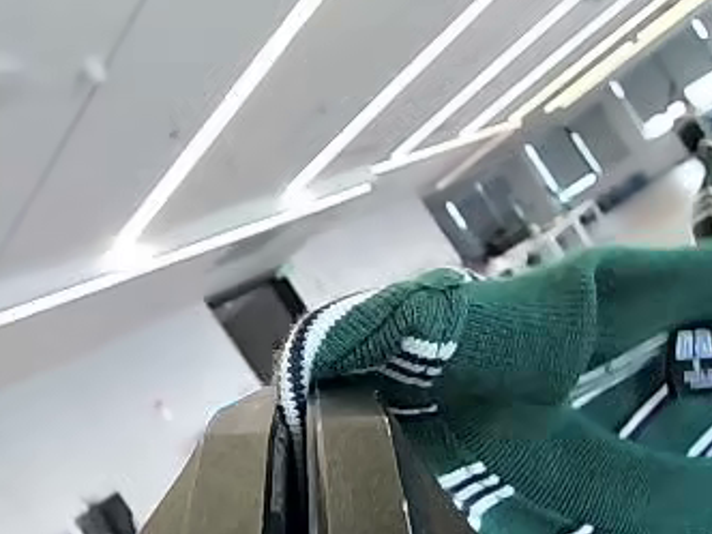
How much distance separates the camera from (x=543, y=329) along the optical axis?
0.339 ft

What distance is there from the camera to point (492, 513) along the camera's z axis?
106 mm

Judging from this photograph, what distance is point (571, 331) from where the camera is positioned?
0.105 m

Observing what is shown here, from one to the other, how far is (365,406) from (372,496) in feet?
0.051

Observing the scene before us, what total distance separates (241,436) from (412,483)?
0.021 m

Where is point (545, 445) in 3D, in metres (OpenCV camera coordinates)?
(0.031, 0.030, 0.111)

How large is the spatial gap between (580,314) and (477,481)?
3.1 centimetres

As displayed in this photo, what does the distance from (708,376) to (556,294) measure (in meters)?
0.062

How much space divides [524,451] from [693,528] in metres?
0.040

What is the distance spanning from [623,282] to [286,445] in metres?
0.075

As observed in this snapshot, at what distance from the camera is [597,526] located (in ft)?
0.376

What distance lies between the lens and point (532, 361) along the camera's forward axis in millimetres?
102

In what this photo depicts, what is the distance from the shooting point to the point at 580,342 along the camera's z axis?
10.7 cm

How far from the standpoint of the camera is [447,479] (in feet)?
0.341

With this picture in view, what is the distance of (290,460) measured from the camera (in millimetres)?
76

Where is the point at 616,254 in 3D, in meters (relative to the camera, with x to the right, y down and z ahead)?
(0.045, -0.001, 0.123)

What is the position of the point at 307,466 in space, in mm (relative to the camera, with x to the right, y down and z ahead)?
(-6, 24, 75)

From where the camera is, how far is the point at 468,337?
3.82 inches
